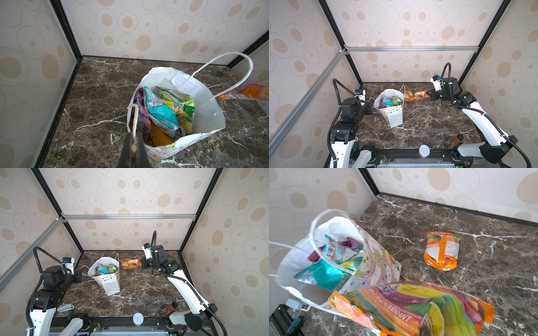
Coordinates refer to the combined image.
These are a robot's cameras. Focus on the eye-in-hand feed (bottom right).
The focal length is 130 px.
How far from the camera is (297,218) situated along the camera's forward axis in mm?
627

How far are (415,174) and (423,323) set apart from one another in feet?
2.090

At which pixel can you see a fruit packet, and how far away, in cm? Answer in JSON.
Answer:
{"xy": [434, 304], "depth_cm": 9.8}

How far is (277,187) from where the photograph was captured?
1.834 ft

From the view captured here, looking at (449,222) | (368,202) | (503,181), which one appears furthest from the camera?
(368,202)

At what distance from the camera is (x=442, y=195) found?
1.948ft

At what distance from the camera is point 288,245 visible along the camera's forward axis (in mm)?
629

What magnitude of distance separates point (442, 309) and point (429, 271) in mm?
375

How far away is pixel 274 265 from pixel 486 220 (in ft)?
2.903

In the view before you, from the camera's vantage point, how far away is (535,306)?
0.992ft

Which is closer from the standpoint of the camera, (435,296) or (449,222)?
(435,296)

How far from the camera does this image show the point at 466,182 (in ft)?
1.579

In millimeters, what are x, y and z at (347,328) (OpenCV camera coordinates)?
(-196, 256, 481)

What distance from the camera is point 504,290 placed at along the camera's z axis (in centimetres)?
34.6

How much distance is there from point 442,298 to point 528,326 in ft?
1.208

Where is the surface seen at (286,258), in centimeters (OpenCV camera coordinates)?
(-27.3, 1.6, 34.4)

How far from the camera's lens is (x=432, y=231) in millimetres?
546

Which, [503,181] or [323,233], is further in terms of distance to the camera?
[503,181]
